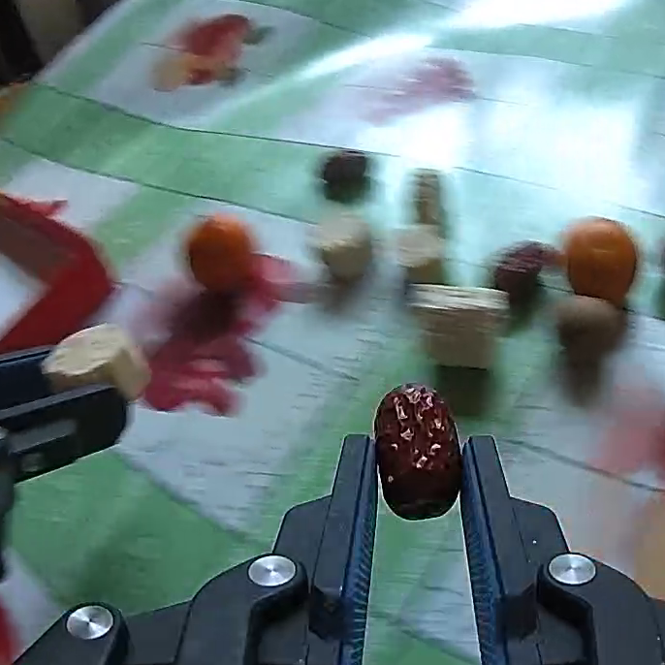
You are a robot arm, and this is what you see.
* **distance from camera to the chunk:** 0.153 metres
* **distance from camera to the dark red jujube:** 0.113 metres
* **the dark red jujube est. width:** 0.017 metres
